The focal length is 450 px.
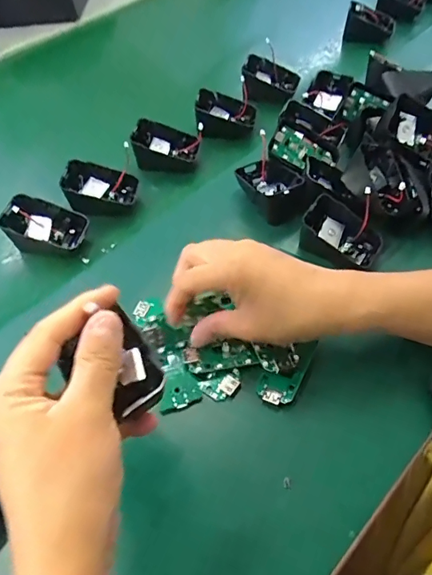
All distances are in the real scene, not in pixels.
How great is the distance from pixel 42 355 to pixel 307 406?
21.8 cm

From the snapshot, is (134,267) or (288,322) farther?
(134,267)

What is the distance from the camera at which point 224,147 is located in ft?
1.669

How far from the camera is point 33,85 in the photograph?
70.2 cm

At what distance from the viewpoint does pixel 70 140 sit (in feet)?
2.487

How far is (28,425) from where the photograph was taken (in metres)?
0.197

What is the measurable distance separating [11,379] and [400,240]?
0.339m

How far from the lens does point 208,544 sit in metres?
0.349

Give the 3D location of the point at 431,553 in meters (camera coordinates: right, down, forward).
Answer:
(0.197, 0.243, 0.403)

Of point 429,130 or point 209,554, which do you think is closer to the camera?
point 209,554

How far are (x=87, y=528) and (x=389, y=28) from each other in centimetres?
70.1

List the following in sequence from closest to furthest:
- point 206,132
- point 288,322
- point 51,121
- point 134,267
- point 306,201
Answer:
point 288,322 → point 306,201 → point 134,267 → point 206,132 → point 51,121

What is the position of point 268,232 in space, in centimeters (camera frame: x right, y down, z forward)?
(5.0, -5.2, 42.9)

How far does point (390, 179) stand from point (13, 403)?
1.191ft

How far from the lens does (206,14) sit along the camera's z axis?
0.932 meters

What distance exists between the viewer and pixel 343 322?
29.6 centimetres

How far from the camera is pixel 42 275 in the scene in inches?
16.67

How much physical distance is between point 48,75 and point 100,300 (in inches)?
23.76

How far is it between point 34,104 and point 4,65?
0.206 ft

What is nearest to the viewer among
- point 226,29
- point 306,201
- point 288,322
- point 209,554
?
point 288,322

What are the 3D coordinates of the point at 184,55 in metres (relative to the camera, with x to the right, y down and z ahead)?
(-0.069, -0.520, 1.028)

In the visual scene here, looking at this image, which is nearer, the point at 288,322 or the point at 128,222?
the point at 288,322

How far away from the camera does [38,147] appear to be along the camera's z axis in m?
0.747
